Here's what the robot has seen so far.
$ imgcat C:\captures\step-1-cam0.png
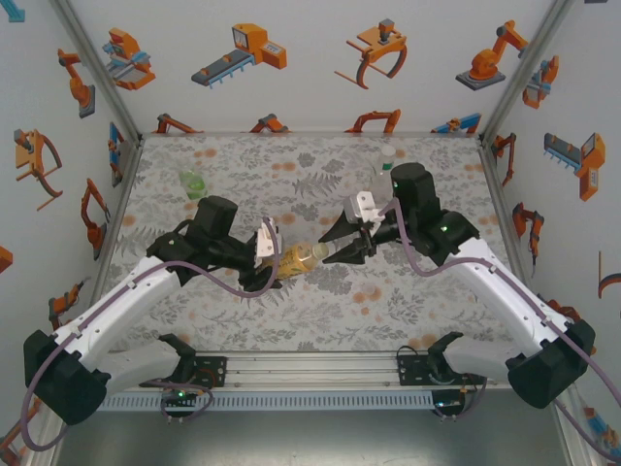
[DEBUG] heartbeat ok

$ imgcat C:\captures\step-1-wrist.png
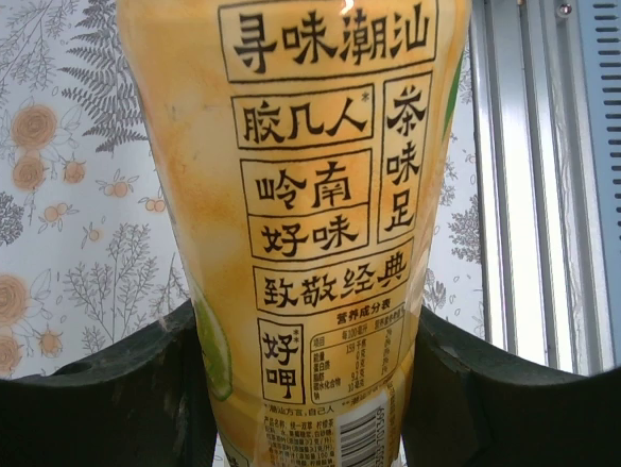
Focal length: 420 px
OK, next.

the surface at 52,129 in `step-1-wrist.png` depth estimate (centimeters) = 35.0
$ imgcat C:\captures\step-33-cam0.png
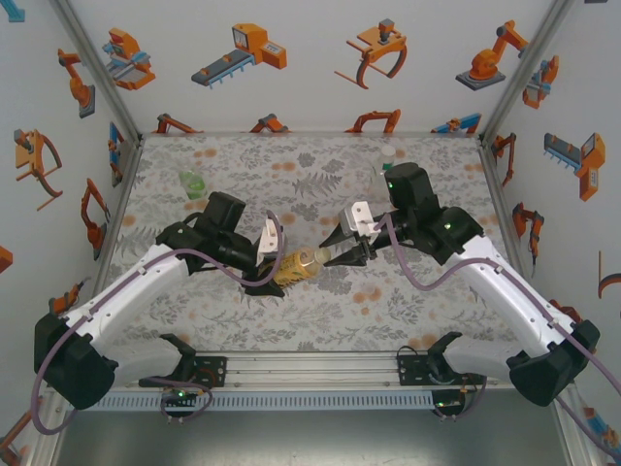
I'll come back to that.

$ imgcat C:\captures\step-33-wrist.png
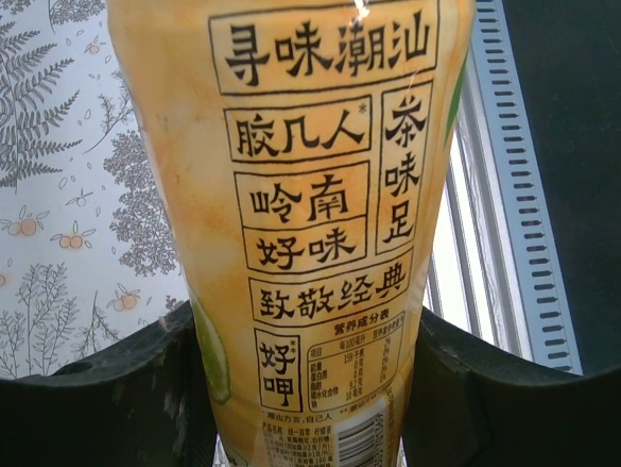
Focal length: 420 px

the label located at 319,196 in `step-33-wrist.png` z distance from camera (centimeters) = 6.1
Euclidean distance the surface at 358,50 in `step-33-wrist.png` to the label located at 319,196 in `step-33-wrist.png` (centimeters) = 2.0
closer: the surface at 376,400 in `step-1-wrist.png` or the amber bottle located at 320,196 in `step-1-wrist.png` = amber bottle located at 320,196 in `step-1-wrist.png`
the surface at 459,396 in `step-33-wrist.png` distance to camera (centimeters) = 7.5
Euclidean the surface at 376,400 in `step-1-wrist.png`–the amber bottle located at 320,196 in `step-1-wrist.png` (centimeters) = 5.0
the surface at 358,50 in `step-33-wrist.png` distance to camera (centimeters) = 5.2
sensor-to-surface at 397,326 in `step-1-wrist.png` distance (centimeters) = 8.1
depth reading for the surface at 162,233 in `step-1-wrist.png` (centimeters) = 33.2
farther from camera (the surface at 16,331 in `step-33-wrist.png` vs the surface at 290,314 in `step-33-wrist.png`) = surface at 16,331 in `step-33-wrist.png`
